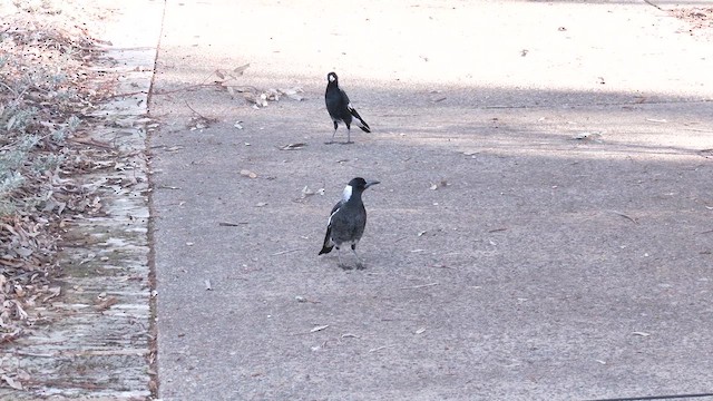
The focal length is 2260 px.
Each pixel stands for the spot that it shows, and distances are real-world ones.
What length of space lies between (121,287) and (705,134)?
7501mm

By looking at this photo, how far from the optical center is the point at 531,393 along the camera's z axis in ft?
32.1

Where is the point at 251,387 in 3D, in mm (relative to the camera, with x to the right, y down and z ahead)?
(-462, 818, 9906)

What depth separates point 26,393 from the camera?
31.6 ft

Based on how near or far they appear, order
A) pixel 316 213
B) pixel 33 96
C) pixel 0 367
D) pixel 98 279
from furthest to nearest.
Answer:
pixel 33 96 > pixel 316 213 > pixel 98 279 > pixel 0 367

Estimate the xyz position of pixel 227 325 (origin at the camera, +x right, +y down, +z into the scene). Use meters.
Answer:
(-0.64, 0.62, 11.20)

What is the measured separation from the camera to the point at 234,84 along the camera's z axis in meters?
21.2

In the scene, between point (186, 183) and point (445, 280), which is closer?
point (445, 280)

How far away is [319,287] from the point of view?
12.2 m

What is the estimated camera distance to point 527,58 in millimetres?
23250

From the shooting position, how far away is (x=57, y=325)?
36.1ft

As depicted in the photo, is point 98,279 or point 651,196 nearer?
point 98,279

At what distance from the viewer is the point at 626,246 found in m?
13.5

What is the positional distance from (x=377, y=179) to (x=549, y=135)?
8.51 feet

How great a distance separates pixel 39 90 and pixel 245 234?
592cm

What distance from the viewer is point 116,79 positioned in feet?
69.2

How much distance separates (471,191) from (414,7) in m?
12.7

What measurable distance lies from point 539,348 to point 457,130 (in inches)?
314

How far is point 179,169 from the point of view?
53.4 feet

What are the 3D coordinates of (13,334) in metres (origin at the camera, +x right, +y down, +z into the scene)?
(-1.61, 0.63, 10.62)

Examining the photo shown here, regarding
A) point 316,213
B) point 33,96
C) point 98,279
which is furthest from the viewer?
point 33,96

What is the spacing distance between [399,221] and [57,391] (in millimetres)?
5069
